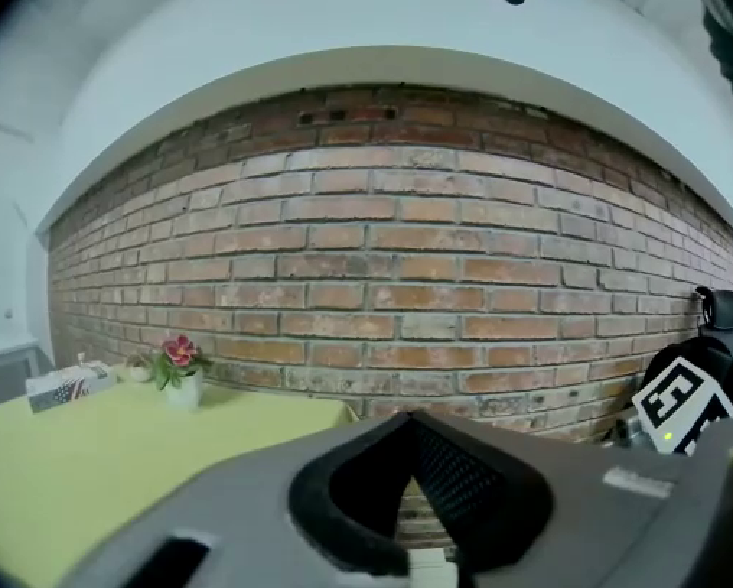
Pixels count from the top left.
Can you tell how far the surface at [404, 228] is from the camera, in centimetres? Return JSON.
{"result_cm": 41.6}
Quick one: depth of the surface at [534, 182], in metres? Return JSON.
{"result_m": 0.374}
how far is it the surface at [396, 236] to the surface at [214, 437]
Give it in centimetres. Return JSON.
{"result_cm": 47.8}
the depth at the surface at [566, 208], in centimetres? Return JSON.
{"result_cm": 36.3}
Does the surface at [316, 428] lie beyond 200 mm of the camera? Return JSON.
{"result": true}
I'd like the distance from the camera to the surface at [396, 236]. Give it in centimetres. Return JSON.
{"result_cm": 41.8}
